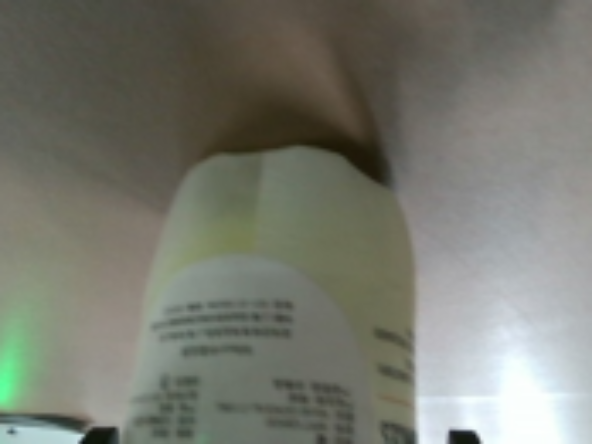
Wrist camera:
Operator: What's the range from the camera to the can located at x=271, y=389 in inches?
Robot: 4.3 inches
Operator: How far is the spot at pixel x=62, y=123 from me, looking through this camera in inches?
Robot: 5.6 inches
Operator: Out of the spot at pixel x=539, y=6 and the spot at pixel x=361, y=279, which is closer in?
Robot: the spot at pixel x=539, y=6
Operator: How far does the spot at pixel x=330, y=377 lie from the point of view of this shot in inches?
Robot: 4.4 inches
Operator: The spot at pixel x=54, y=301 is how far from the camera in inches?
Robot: 10.3 inches
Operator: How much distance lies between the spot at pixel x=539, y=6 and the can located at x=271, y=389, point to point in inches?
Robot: 3.5 inches
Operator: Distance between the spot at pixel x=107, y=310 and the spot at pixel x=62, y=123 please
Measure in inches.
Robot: 5.9 inches
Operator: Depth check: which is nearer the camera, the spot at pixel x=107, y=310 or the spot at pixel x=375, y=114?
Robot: the spot at pixel x=375, y=114
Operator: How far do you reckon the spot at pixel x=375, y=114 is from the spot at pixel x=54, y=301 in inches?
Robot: 7.7 inches
